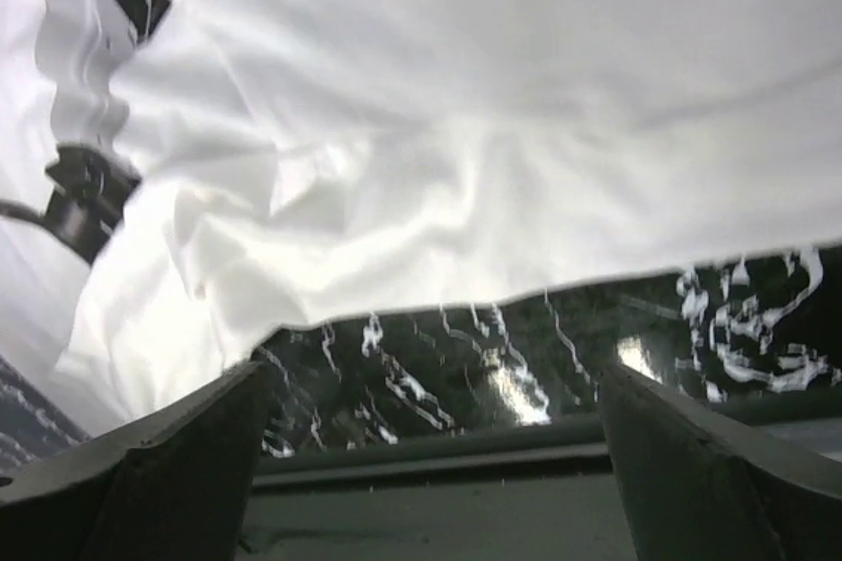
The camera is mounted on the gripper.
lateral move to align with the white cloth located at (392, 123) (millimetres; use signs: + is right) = -15
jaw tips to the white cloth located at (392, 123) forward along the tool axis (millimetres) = 111
